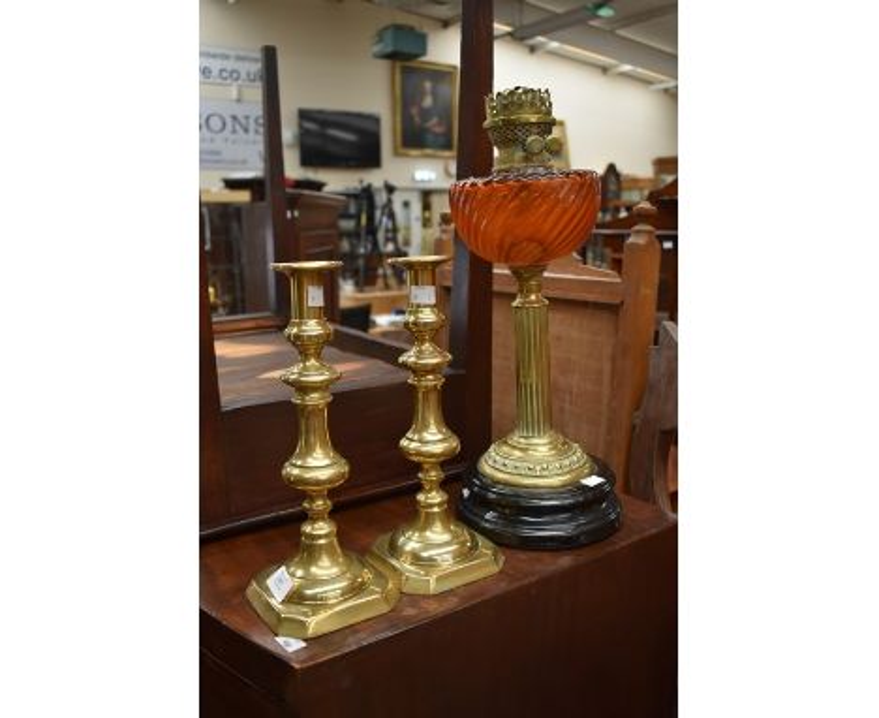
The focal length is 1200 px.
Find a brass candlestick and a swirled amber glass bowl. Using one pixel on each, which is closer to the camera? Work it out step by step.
Brass candlestick: pixel (314, 472), depth ≈ 110.7 cm
Swirled amber glass bowl: pixel (526, 215), depth ≈ 121.9 cm
Compare the depths: 110.7 < 121.9
Closer: brass candlestick
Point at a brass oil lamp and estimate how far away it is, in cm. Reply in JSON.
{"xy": [528, 241], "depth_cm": 123.8}
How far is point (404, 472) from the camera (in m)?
1.460
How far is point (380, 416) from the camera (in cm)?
142.5
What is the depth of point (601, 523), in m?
1.299
